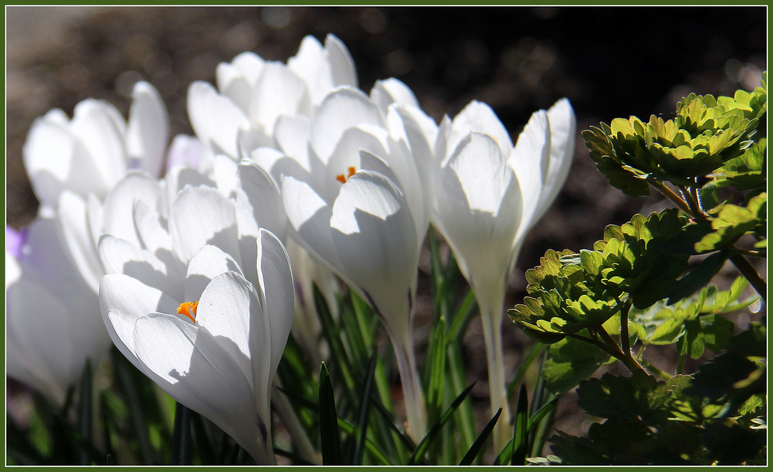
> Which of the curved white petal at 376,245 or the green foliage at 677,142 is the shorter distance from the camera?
the green foliage
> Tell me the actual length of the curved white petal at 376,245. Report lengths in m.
0.053 metres
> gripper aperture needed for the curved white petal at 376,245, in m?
0.024 metres
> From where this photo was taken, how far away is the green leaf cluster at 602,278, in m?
0.197 metres
